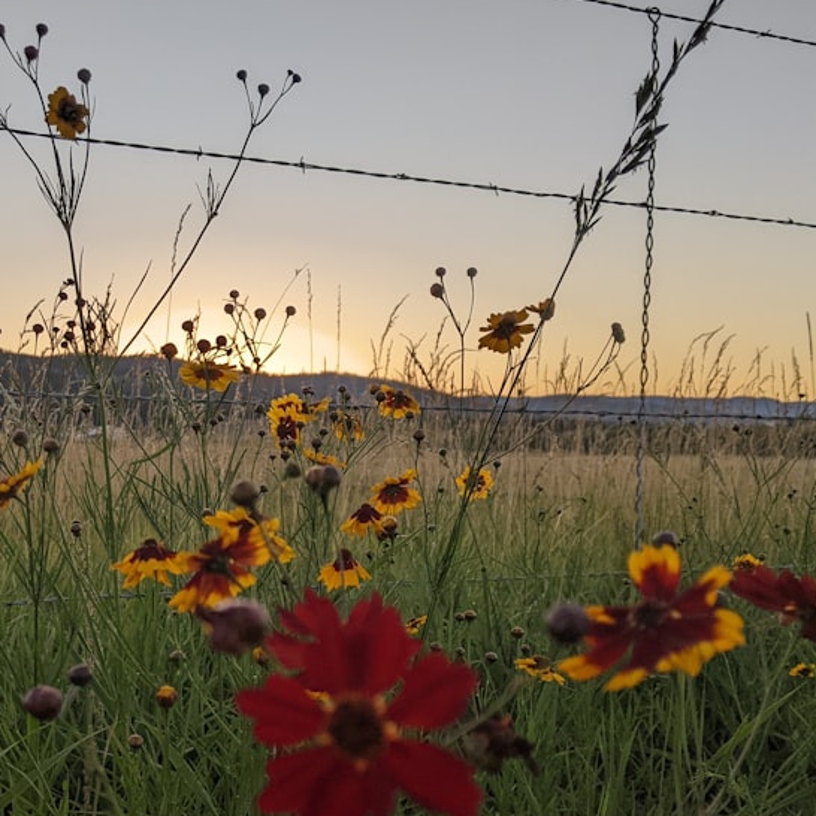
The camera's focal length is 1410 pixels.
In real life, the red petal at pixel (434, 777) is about 0.5 inches long.
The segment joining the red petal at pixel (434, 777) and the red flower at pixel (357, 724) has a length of 0.5 inches.
